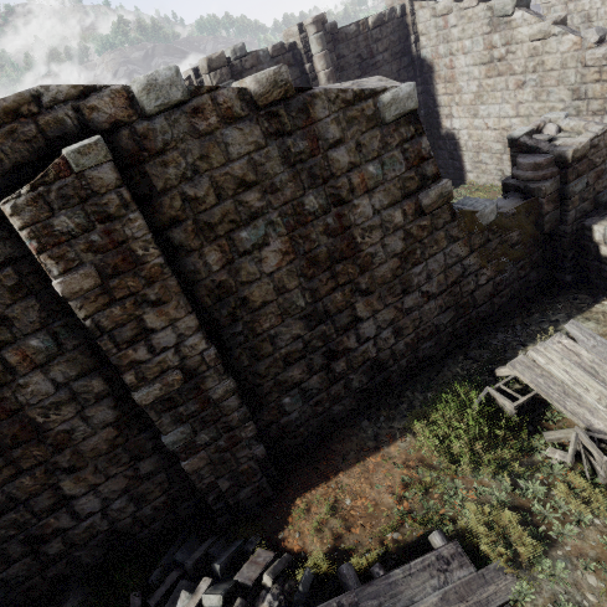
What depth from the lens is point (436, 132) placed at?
17.7 m

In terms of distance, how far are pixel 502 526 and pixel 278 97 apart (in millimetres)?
6902

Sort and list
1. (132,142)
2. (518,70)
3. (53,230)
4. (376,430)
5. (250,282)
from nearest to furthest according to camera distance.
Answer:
(53,230) < (132,142) < (250,282) < (376,430) < (518,70)

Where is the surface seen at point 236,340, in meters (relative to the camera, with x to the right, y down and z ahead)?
(-1.14, 0.60, 6.67)

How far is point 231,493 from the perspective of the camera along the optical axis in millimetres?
7337

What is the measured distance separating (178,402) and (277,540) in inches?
119

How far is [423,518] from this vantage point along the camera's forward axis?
21.4 ft

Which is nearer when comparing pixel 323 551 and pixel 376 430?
pixel 323 551

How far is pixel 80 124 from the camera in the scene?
14.6ft

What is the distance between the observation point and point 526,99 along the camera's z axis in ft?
44.5

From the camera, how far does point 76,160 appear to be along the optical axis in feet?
13.9

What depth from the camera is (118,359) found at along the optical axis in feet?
17.8

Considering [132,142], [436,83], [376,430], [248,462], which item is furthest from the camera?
[436,83]

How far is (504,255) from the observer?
9037 mm

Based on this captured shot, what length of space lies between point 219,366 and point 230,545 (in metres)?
3.13

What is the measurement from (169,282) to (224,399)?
221 centimetres

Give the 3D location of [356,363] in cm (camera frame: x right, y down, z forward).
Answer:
(104, 116, 820)

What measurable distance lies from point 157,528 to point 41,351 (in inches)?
163

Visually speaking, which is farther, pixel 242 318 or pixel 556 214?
pixel 556 214

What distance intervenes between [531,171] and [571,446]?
5.52m

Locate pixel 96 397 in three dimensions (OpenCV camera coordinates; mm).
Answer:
(-3120, 1399, 5901)

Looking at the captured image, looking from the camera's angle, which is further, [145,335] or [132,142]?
[145,335]

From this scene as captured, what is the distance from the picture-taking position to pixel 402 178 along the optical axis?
7.00m
